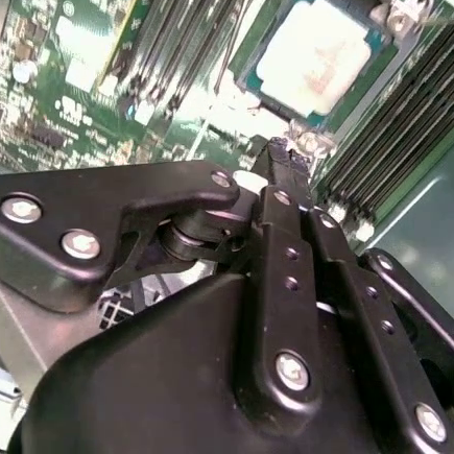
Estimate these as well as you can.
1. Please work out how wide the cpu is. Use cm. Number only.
4.3
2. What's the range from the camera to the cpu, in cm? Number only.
19.1
